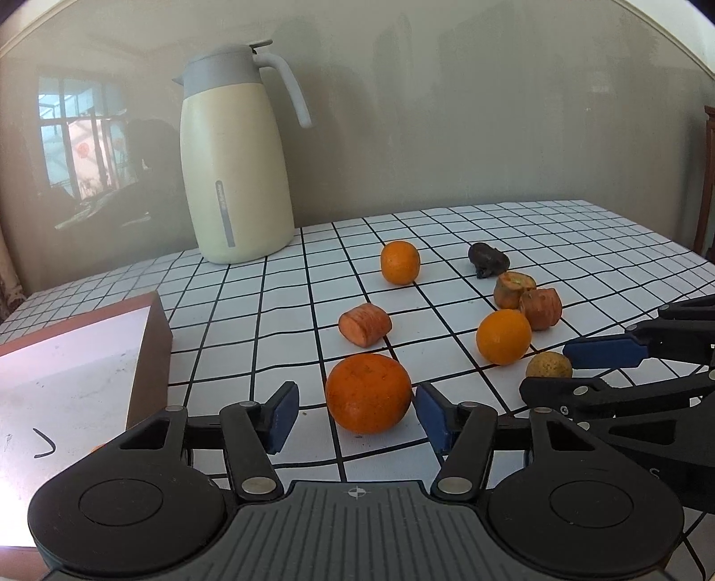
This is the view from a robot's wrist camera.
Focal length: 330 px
### Would you say the surface at (455, 186) sits under 40 centimeters away from the camera?
a) No b) Yes
a

### Would you say the surface at (462, 314) sits under 13 centimeters away from the camera?
a) Yes b) No
b

### Would you say the surface at (217, 409) sits under 11 centimeters away from the camera?
a) Yes b) No
b

### Would you say the surface at (116, 346) sits under 54 centimeters away from the camera?
a) No b) Yes
b

### Would you say the surface at (620, 195) sits under 100 centimeters away from the camera?
a) No b) Yes
b

